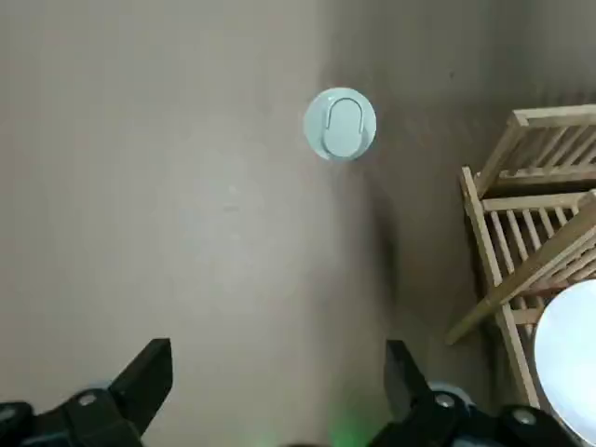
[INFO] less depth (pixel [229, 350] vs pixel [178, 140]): pixel [178, 140]
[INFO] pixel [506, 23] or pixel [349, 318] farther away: pixel [349, 318]
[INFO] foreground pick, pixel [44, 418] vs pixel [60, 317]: pixel [44, 418]
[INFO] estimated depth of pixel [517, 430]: 0.09 m
